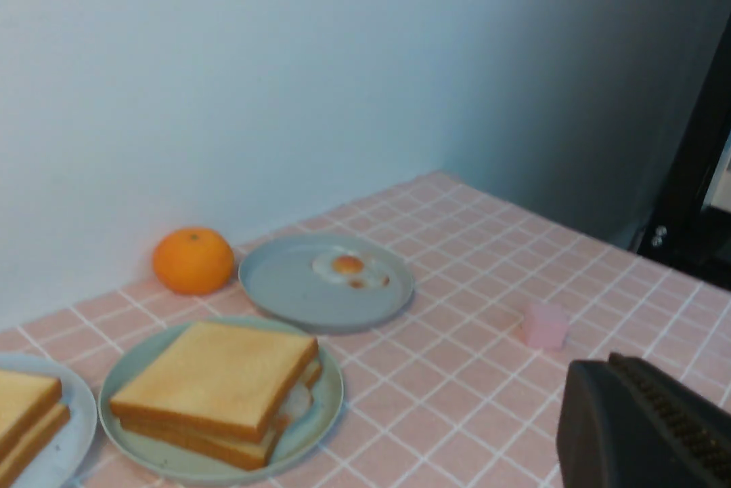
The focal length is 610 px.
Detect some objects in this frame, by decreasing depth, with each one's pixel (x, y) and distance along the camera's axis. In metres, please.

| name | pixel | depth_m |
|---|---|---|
| fried egg | [342, 266] | 0.697 |
| gray plate | [278, 276] | 0.669 |
| orange fruit | [190, 260] | 0.607 |
| pink cube | [544, 326] | 0.602 |
| sandwich | [228, 394] | 0.446 |
| green plate | [172, 462] | 0.443 |

